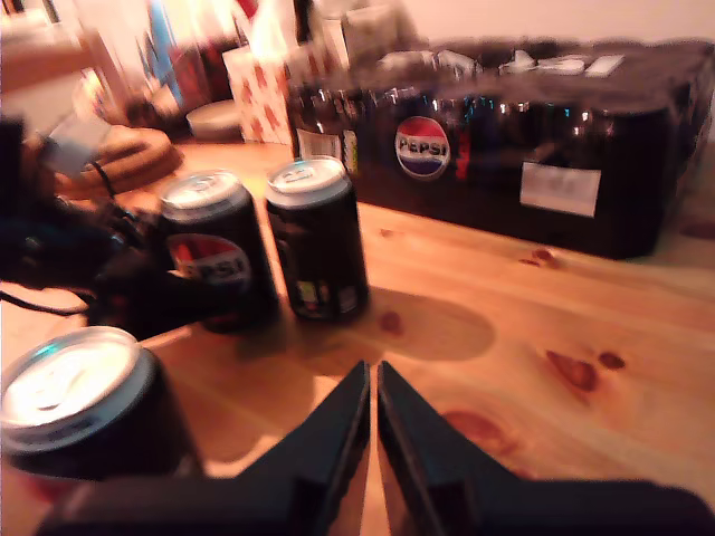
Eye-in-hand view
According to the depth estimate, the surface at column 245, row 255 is 36 cm from the camera.
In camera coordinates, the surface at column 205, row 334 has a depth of 40 cm.
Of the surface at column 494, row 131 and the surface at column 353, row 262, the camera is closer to the surface at column 353, row 262.
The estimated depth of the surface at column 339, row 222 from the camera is 34 cm.
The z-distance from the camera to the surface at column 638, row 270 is 40 cm.
